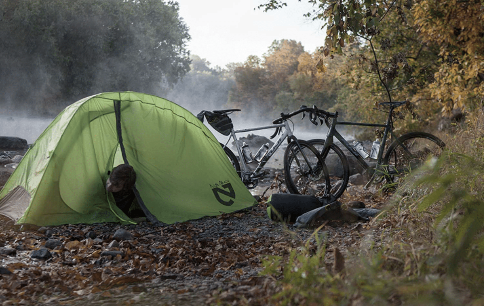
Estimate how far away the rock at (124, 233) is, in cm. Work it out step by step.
Endpoints: (113, 237), (132, 235)
True span ≈ 17.5 cm
Span in the image = √((132 - 113)² + (237 - 235)²) = 19 px
Focal length ≈ 440 px
Depth = focal length × true span / span in the image = 440 × 17.5 / 19 = 405.3 cm
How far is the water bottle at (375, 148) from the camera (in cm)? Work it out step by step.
Endpoints: (377, 138), (373, 159)
True span ≈ 28.4 cm
Span in the image = √((377 - 373)² + (159 - 138)²) = 21 px
Depth = focal length × true span / span in the image = 440 × 28.4 / 21 = 595.0 cm
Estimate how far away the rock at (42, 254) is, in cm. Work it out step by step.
Endpoints: (30, 255), (51, 255)
True span ≈ 16.3 cm
Span in the image = 51 - 30 = 21 px
Depth = focal length × true span / span in the image = 440 × 16.3 / 21 = 341.5 cm
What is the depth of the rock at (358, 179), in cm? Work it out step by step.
Endpoints: (348, 179), (368, 179)
True span ≈ 32.7 cm
Span in the image = 368 - 348 = 20 px
Depth = focal length × true span / span in the image = 440 × 32.7 / 20 = 719.4 cm
